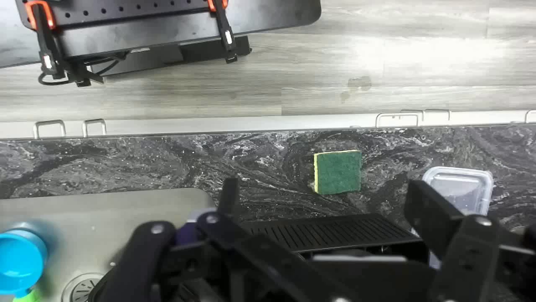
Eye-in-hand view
### Exceeds 10 cm in width: the sponge?
nope

### If I'm looking through this camera, how far away is the sponge?
53.7 cm

